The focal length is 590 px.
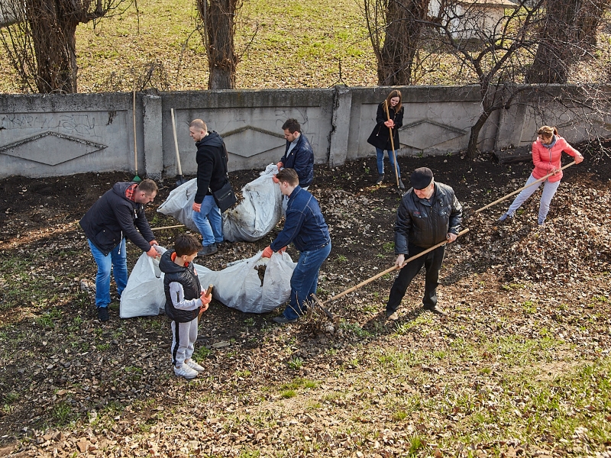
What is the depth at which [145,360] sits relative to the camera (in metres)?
5.41

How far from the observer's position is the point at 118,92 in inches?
348

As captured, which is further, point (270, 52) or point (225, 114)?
point (270, 52)

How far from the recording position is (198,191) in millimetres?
6957

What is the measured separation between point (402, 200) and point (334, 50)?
9.01m

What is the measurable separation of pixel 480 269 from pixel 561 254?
3.36ft

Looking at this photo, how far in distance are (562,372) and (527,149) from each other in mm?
6033

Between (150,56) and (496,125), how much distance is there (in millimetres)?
7464

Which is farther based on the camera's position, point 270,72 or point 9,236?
point 270,72

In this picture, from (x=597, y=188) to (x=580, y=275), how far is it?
2.69 metres

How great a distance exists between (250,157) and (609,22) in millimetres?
7474

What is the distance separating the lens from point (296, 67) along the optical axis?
12883 millimetres

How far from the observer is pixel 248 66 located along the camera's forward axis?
13.0 meters

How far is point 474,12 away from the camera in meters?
9.95

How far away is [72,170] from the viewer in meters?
9.03

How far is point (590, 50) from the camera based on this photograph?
10.1 metres

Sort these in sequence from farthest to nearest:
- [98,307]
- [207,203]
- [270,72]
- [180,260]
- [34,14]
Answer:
[270,72] > [34,14] > [207,203] > [98,307] > [180,260]

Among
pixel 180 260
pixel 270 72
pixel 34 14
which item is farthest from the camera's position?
pixel 270 72

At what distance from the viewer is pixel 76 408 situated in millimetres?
4824

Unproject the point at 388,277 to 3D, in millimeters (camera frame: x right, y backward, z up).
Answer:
(980, -7027, -574)

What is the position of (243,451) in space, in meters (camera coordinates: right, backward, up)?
(-0.46, -4.35, -1.63)

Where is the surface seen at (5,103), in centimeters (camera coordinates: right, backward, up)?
(-422, -837, 177)

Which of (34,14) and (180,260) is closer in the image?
(180,260)
